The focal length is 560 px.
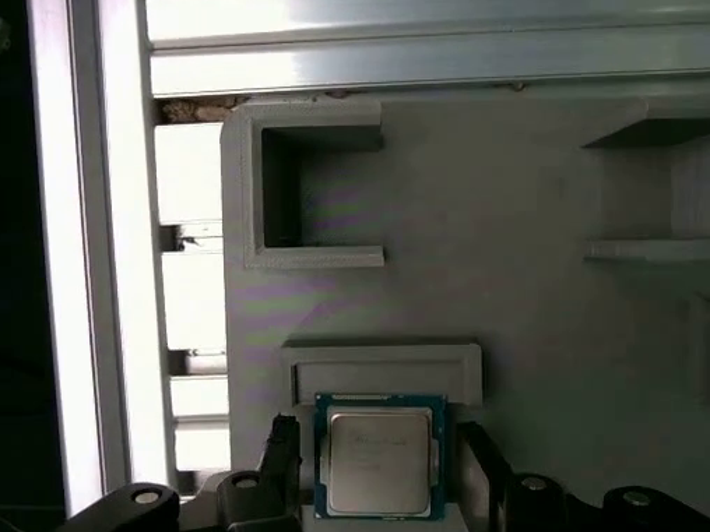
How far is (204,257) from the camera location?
17.6cm

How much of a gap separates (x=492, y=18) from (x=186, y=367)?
5.79 inches

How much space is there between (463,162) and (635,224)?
0.179 ft

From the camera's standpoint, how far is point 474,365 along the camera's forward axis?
6.18 inches

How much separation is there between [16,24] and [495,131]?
44.44 inches

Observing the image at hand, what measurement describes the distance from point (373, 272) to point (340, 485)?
62 mm

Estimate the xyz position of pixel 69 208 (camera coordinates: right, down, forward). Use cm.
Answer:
(-9.1, -1.8, 17.5)

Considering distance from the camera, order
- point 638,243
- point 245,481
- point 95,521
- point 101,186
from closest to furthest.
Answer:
point 95,521 → point 245,481 → point 638,243 → point 101,186

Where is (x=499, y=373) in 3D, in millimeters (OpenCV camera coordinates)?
(44, 33, 168)

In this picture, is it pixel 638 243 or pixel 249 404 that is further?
pixel 249 404

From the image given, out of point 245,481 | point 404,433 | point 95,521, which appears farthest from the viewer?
point 404,433

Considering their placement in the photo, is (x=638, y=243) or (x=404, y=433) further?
(x=404, y=433)

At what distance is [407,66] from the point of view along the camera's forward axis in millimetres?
171

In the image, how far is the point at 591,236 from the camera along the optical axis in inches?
6.50

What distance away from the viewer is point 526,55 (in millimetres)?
170

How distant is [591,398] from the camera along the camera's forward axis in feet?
0.55

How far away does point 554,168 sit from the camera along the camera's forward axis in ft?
0.54

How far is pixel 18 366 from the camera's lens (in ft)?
3.39

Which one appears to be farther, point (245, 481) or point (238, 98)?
point (238, 98)

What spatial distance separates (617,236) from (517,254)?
0.099ft

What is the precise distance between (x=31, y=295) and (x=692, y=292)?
43.69 inches

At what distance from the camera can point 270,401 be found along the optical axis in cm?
17.0

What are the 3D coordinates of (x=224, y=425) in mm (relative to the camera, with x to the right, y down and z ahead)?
(-42, 52, 179)
